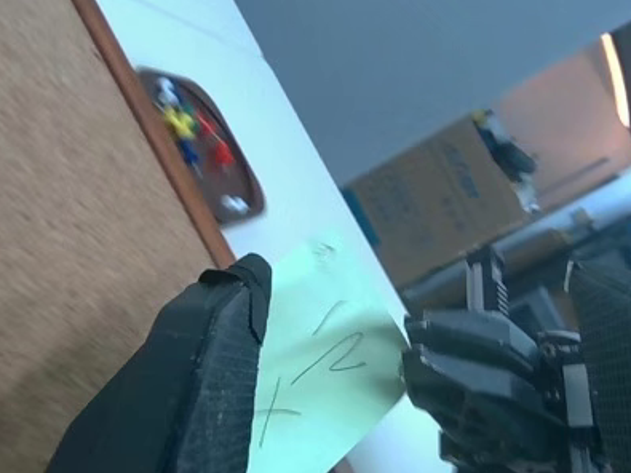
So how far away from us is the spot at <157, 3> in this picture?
40.9 cm

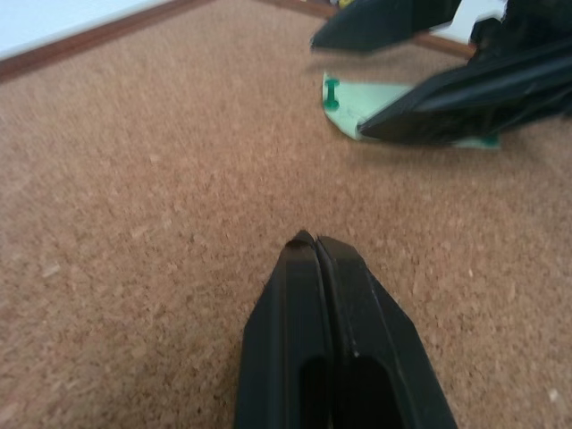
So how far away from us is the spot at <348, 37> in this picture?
17.4 cm

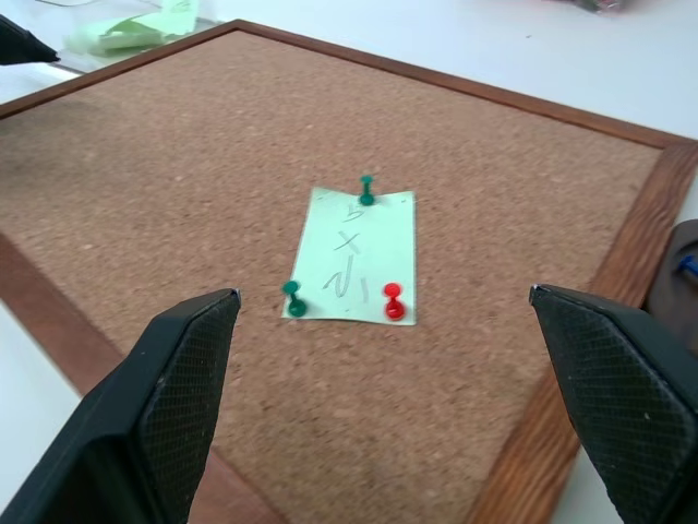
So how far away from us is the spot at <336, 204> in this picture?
20.7 cm

